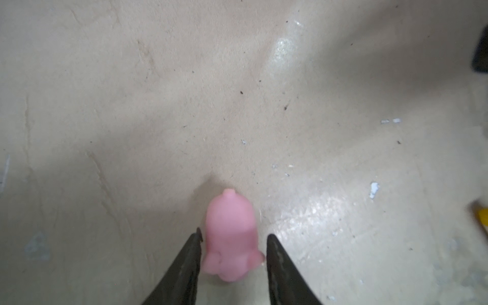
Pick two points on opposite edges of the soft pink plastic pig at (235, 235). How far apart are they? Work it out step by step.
Actual span ≈ 2.9 cm
Edges: (206, 233), (257, 237)
Span in pixels = √((257 − 206)² + (237 − 233)²) = 51 px
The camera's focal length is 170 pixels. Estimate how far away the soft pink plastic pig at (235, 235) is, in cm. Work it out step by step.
Depth = focal length × actual span / span in pixels = 170 × 2.9 / 51 = 9.7 cm
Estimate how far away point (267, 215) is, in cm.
11.6
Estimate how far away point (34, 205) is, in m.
0.111
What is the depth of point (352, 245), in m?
0.117
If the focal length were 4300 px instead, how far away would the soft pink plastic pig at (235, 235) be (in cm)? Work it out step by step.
Depth = focal length × actual span / span in pixels = 4300 × 2.9 / 51 = 244.5 cm
